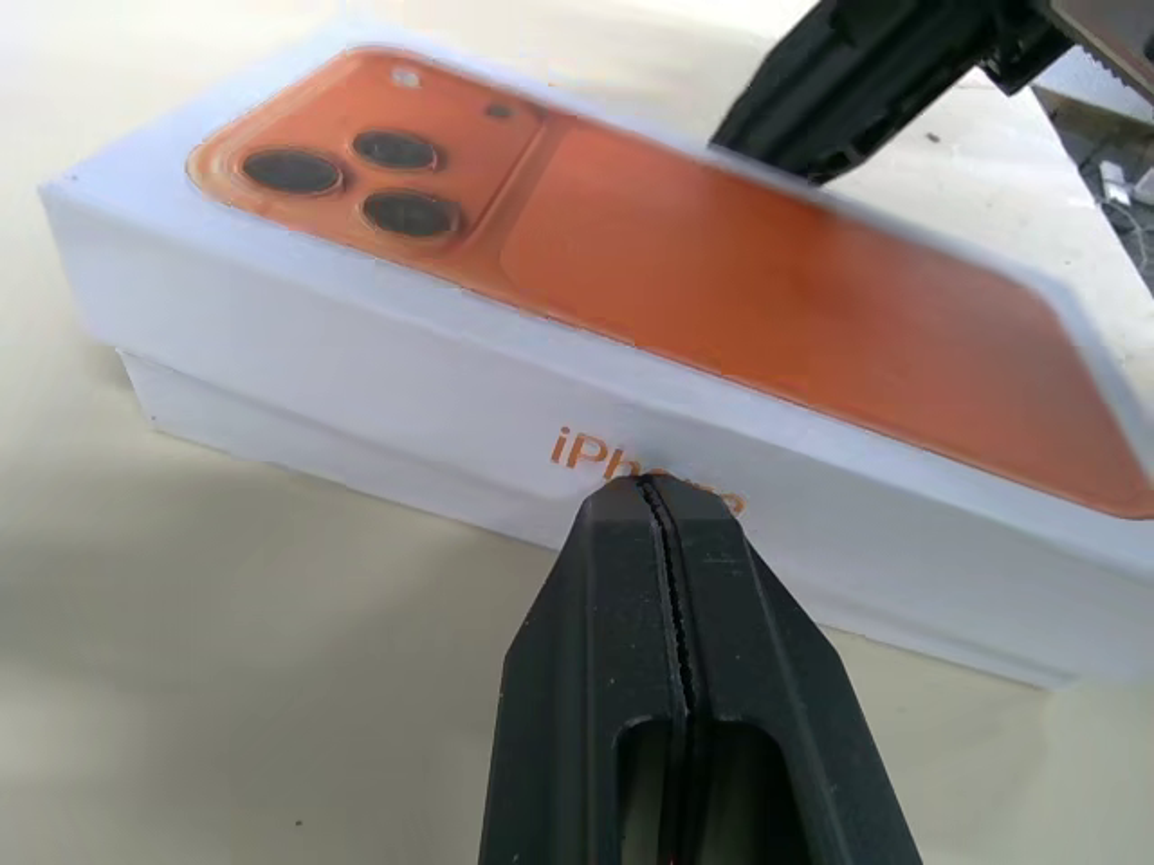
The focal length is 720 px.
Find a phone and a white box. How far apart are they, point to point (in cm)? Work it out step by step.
Phone: at (567, 217), depth ≈ 11.8 cm
White box: at (302, 352), depth ≈ 9.8 cm
Gap across the image ≈ 4.4 cm
Depth gap = 11.8 - 9.8 = 2.0 cm
Total distance = √(gap across the image² + depth gap²) = √(4.4² + 2.0²) = 4.8 cm
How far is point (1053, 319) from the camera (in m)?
0.148
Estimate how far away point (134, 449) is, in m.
0.124
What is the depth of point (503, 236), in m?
0.108
